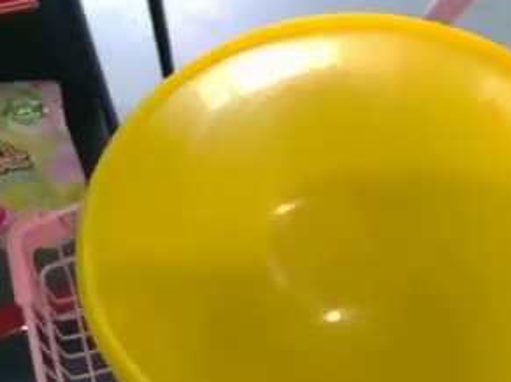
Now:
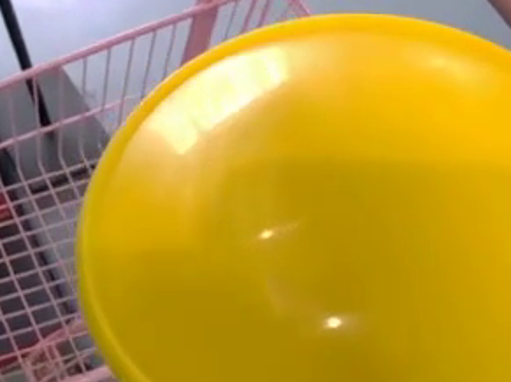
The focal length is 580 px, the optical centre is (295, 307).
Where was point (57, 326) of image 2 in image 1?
out of view
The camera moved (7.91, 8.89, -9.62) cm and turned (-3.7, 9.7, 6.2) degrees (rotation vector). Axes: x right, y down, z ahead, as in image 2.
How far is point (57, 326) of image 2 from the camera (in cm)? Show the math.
In image 1: out of view, so can't triangulate
Depth ≈ 108.9 cm
